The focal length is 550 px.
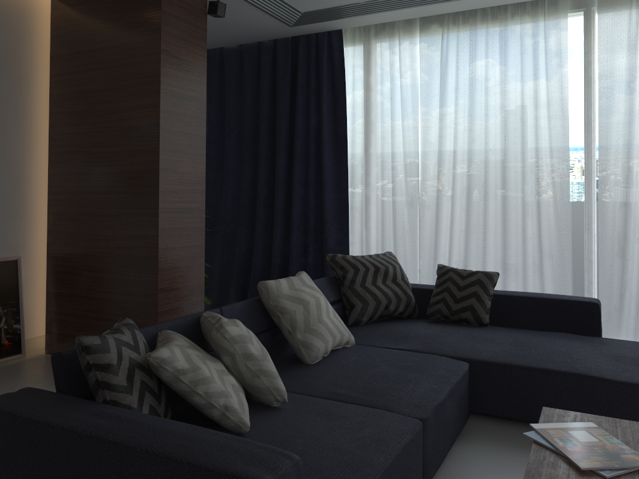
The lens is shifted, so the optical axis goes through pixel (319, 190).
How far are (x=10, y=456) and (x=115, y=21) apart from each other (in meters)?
2.88

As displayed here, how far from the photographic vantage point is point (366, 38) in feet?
15.3

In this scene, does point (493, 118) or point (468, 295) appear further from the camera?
point (493, 118)

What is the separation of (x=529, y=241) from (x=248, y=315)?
2.40 m

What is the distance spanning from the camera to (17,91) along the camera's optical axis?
12.6 ft

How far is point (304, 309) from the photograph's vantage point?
2.70m

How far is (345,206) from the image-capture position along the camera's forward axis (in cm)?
468

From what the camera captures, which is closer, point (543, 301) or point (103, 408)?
point (103, 408)

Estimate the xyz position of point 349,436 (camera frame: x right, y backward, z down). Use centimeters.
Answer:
(10, -181, 81)

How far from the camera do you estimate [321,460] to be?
163 cm

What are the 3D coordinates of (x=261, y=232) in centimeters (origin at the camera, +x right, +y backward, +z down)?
(-53, -499, 39)

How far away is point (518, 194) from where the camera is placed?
13.5 feet

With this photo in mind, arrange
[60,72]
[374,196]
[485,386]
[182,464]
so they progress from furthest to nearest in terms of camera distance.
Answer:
[374,196] → [60,72] → [485,386] → [182,464]

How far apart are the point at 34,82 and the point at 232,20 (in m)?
1.56

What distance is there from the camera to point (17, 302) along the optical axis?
3803 millimetres

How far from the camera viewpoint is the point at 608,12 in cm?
381

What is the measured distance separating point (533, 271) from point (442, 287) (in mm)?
926

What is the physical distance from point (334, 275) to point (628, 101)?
229 centimetres

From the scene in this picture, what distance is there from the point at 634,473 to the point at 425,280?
2.90 m

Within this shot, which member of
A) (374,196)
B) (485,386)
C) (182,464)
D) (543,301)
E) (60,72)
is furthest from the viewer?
(374,196)

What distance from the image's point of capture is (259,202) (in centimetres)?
499

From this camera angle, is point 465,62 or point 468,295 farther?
point 465,62

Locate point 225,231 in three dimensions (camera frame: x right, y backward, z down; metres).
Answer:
(-0.88, -5.18, 0.39)
